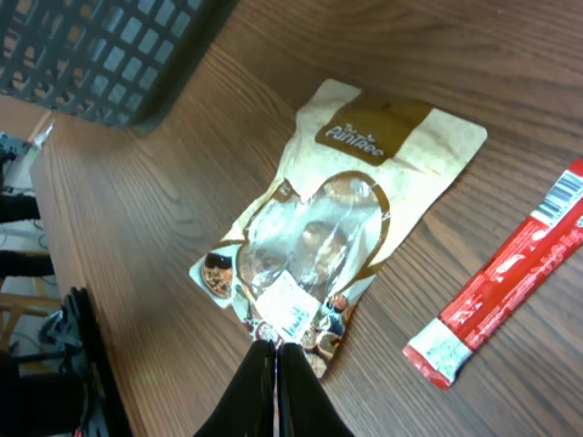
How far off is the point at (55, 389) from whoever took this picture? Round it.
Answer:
The camera is 39 cm from the point at (55, 389).
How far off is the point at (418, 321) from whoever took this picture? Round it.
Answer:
The camera is 27 cm from the point at (418, 321).
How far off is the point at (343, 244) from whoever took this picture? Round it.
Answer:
The camera is 29 cm from the point at (343, 244).
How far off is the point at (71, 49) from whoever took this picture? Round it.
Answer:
The camera is 39 cm from the point at (71, 49).
